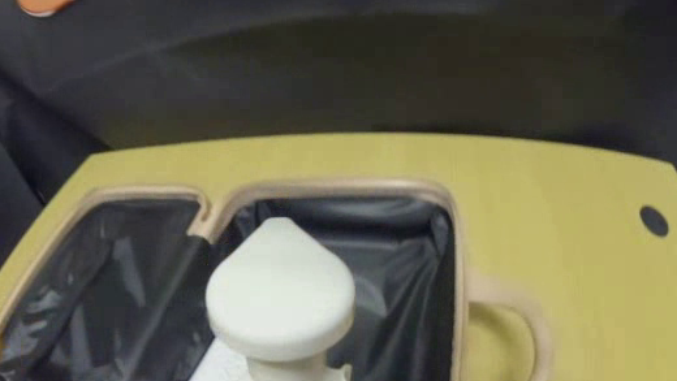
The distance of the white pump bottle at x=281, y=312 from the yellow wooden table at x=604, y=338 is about 359 mm.
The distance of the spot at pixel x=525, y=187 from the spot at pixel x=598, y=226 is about 104 mm.
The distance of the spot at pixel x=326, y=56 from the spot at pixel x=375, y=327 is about 433 mm.
